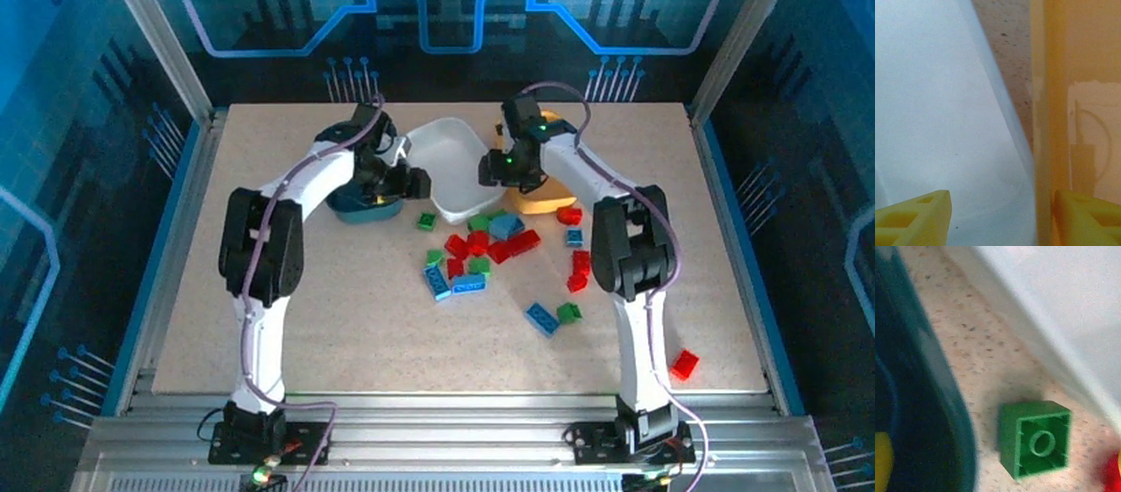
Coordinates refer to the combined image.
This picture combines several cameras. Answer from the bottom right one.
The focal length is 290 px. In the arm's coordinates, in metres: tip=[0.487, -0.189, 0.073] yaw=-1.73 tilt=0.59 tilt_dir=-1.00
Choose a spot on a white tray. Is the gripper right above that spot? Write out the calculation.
White tray: at (1098, 276)
Going straight down, the gripper lands at: (955, 401)
Gap right in the picture: about 0.088 m
Gap up in the picture: about 0.066 m
Picture right, in the arm's axes = (cos(yaw), sin(yaw)) = (cos(-1.73), sin(-1.73)) = (-0.159, -0.987)
Picture up, in the arm's axes = (-sin(yaw), cos(yaw)) = (0.987, -0.159)
Move = gap right * picture right + gap up * picture up = 0.088 * (-0.159, -0.987) + 0.066 * (0.987, -0.159) = (0.051, -0.097) m
Target = tip + move = (0.487, -0.189) + (0.051, -0.097) = (0.538, -0.286) m
Length of the move = sqrt(0.051^2 + (-0.097)^2) = 0.110 m
Lined up (within 0.02 m)? 0.110 >= 0.02, so no
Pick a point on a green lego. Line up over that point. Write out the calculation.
Green lego: at (1035, 438)
Going straight down, the gripper lands at: (955, 401)
Gap right in the picture: about 0.035 m
Gap up in the picture: about -0.018 m
Picture right, in the arm's axes = (cos(yaw), sin(yaw)) = (cos(-1.73), sin(-1.73)) = (-0.159, -0.987)
Picture up, in the arm's axes = (-sin(yaw), cos(yaw)) = (0.987, -0.159)
Move = gap right * picture right + gap up * picture up = 0.035 * (-0.159, -0.987) + (-0.018) * (0.987, -0.159) = (-0.023, -0.032) m
Target = tip + move = (0.487, -0.189) + (-0.023, -0.032) = (0.464, -0.221) m
Length of the move = sqrt((-0.023)^2 + (-0.032)^2) = 0.039 m
Lined up to begin with (within 0.02 m)? 0.039 >= 0.02, so no
